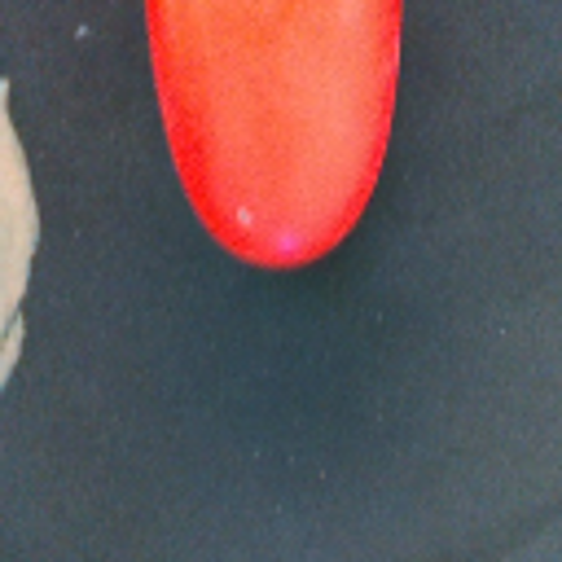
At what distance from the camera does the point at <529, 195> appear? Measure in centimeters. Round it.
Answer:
14 cm.
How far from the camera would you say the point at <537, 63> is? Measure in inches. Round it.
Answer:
5 in.
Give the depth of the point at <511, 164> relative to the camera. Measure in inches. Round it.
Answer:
5 in.
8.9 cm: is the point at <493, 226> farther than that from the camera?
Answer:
Yep.
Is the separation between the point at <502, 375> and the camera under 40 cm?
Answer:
Yep.
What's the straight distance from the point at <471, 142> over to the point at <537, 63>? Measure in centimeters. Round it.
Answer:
2 cm.
